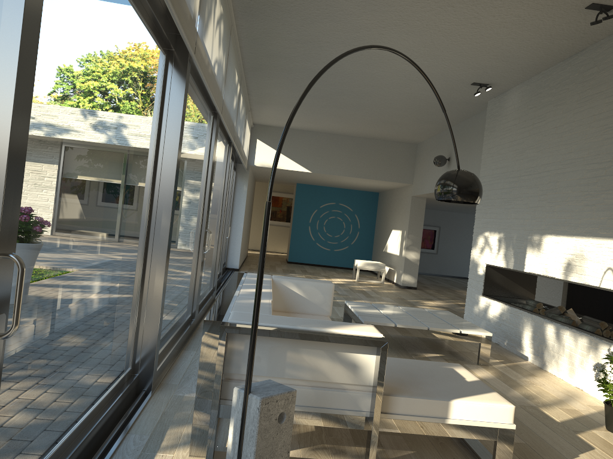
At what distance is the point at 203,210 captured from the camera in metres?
5.06

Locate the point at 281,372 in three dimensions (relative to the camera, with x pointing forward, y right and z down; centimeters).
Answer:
(249, -12, 70)

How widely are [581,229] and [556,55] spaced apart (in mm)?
1782

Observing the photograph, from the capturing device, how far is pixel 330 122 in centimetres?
982

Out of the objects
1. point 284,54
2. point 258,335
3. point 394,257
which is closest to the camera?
point 258,335

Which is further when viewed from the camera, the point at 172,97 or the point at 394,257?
the point at 394,257

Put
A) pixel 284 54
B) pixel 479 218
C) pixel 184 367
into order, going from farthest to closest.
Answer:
pixel 479 218, pixel 284 54, pixel 184 367

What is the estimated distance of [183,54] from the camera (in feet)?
10.7

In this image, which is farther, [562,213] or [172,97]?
[562,213]

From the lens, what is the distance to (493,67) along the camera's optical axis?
576 cm

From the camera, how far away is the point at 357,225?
572 inches

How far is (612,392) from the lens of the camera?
3.44 m

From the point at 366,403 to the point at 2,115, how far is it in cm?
194

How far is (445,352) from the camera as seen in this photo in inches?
211

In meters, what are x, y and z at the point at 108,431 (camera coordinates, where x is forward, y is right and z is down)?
(2.67, -1.00, 1.06)

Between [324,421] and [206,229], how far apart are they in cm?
294

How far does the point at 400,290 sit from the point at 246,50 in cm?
628

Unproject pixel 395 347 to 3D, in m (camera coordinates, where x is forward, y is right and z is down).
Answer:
(5.31, 0.89, 1.25)

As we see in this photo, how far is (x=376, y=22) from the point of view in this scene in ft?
16.0

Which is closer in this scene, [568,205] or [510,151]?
[568,205]

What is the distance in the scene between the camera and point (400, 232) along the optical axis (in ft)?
38.5

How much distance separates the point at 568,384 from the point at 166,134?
391cm

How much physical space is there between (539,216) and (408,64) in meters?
2.18
